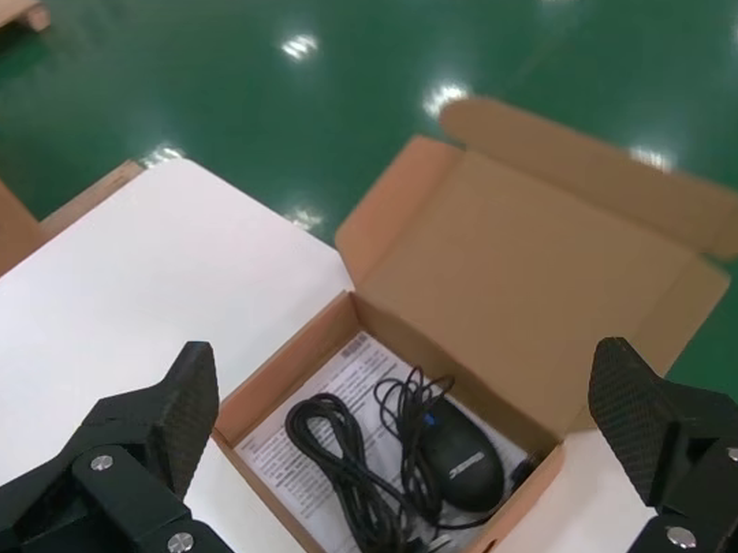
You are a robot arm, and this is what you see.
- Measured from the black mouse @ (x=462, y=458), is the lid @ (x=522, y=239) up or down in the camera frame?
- up
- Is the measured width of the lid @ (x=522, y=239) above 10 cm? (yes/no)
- yes
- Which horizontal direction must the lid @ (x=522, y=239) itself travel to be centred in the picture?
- left
